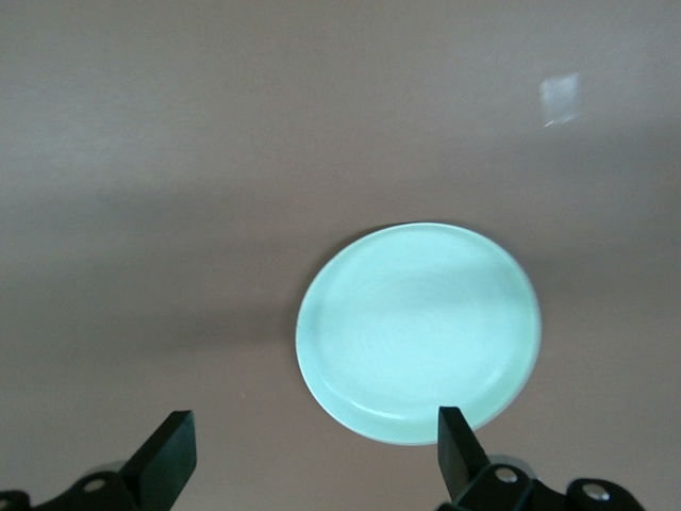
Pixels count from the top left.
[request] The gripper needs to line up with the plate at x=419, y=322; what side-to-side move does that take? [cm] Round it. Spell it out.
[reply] right: seven centimetres
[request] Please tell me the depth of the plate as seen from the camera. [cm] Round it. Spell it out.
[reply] thirty-two centimetres
